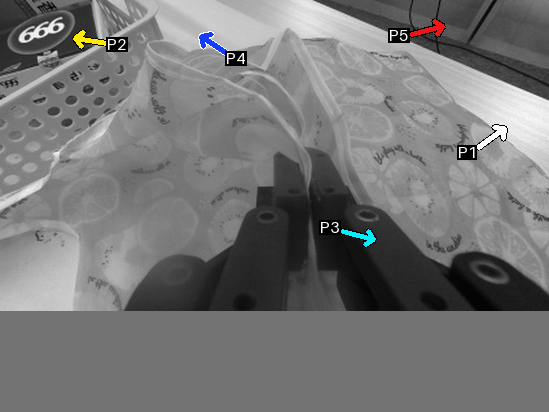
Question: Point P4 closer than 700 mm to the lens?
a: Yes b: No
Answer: a

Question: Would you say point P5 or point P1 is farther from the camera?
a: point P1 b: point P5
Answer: b

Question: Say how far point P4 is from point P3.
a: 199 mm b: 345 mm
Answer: b

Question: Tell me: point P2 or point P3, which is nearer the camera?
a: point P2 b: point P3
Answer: b

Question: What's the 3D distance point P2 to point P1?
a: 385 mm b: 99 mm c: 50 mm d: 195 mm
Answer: a

